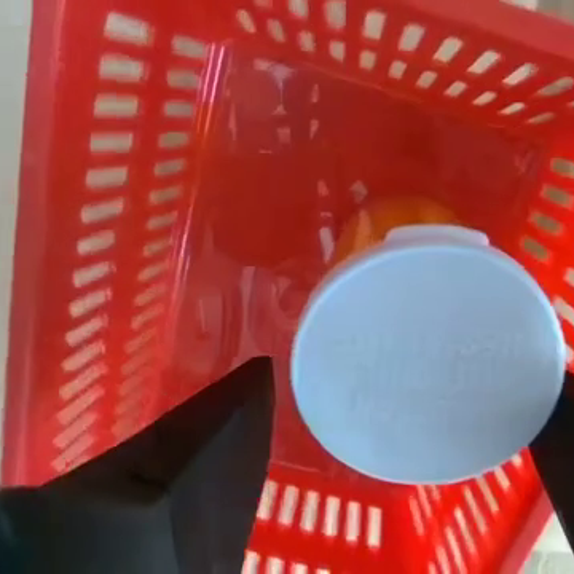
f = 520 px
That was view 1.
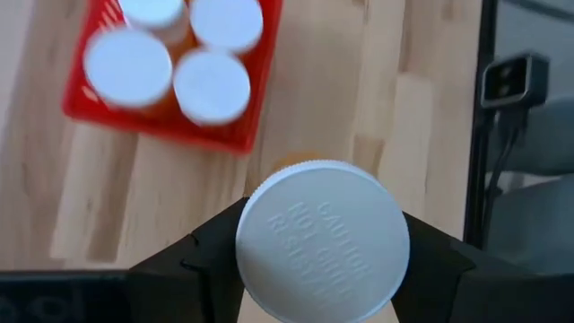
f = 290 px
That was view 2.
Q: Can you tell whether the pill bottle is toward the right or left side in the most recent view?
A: Left.
